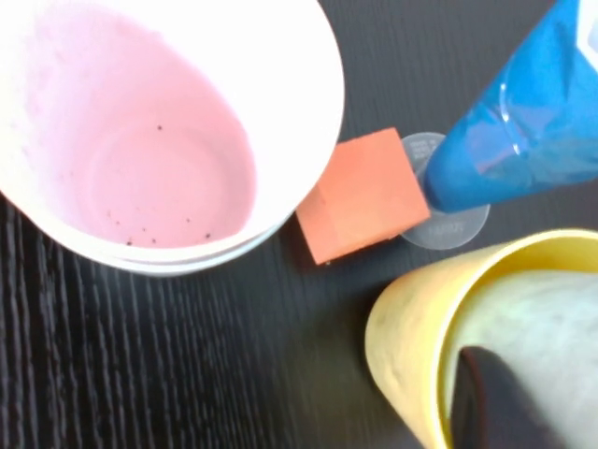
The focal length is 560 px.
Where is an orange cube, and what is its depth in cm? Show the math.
Position in the image: (366, 200)
Opposite edges: (298, 217), (412, 172)
Size in the image = sqrt((412 - 298)^2 + (217 - 172)^2) = 123 px
Actual size: about 4.4 cm
Depth = focal length * actual size / size in the image = 560 * 4.4 / 123 = 20.0 cm
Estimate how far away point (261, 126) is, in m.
0.172
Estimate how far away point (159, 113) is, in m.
0.191
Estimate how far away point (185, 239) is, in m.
0.192
